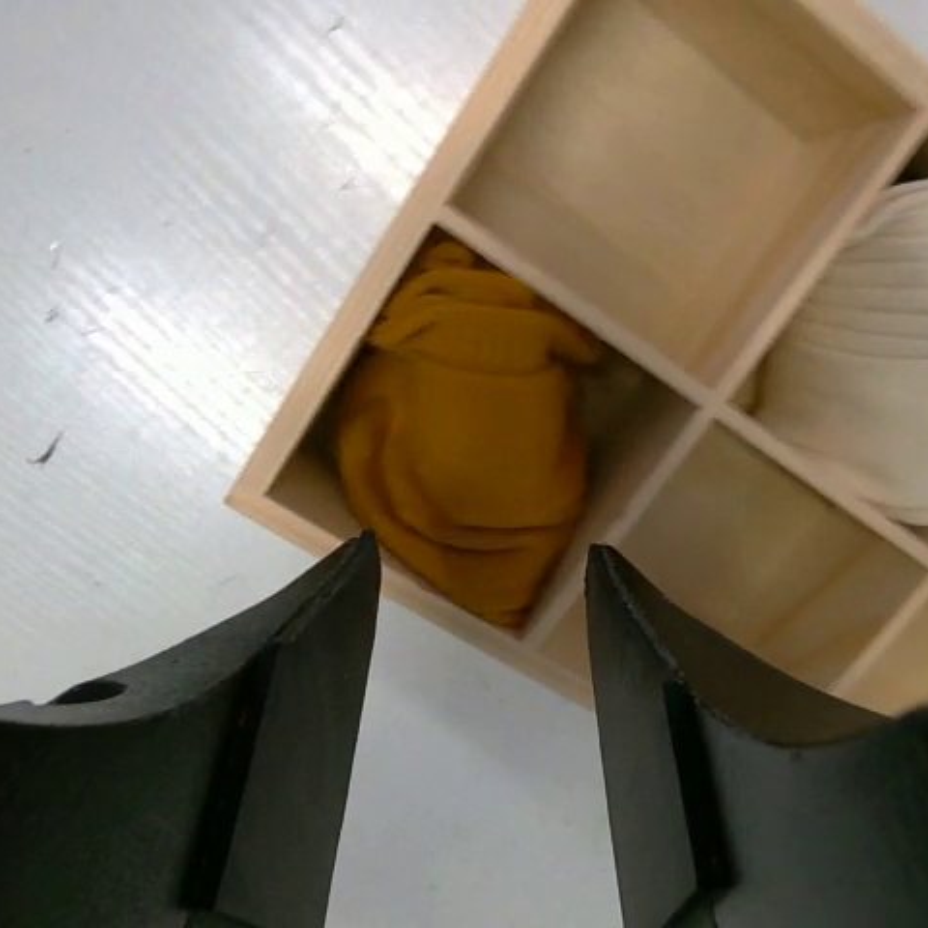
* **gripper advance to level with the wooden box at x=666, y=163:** 11.1 cm.
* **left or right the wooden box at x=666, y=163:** Right.
